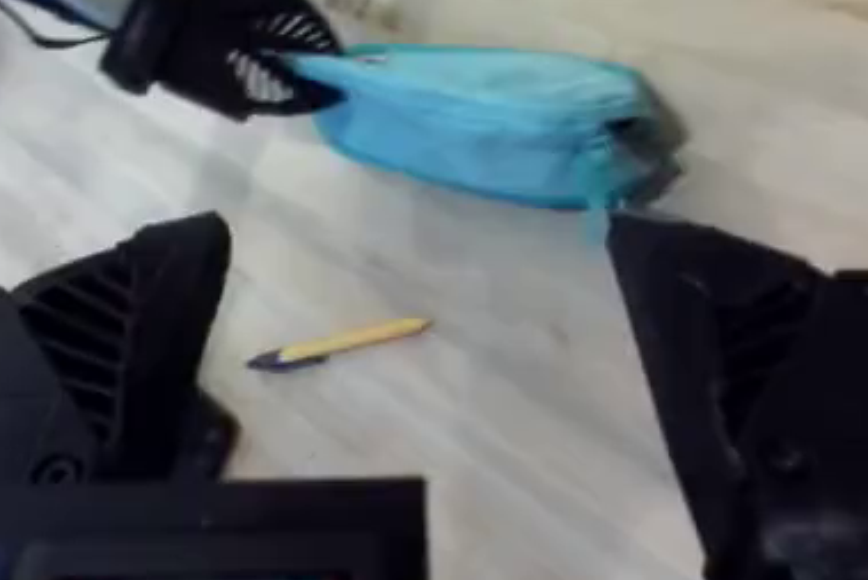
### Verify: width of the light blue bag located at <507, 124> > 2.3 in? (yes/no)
yes

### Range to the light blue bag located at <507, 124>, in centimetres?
40.7 cm

